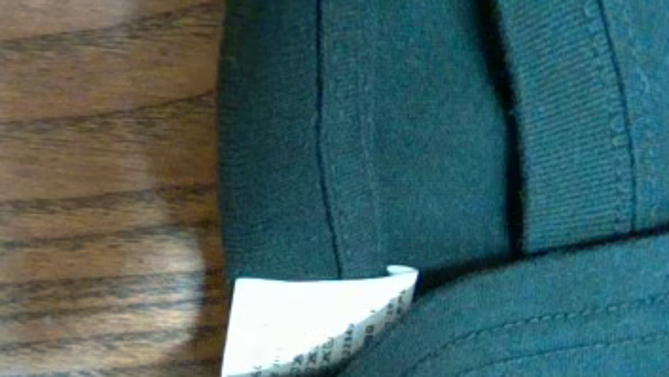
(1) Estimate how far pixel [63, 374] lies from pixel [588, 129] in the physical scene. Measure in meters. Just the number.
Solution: 0.093
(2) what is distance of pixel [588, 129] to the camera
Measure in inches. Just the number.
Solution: 3.9
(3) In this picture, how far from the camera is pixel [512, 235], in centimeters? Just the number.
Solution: 10.0
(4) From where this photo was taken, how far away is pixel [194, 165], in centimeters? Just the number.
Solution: 9.7
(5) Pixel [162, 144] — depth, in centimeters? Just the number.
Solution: 9.5
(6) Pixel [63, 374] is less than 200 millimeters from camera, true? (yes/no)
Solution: yes
